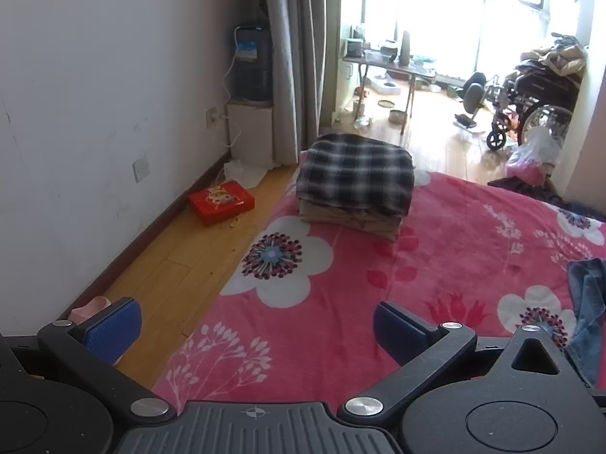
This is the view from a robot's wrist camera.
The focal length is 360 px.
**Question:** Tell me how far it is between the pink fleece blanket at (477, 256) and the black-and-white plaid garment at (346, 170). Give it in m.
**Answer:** Approx. 0.353 m

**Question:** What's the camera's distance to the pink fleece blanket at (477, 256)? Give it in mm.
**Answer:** Approx. 680 mm

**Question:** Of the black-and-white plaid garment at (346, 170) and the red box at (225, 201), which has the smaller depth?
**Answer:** The black-and-white plaid garment

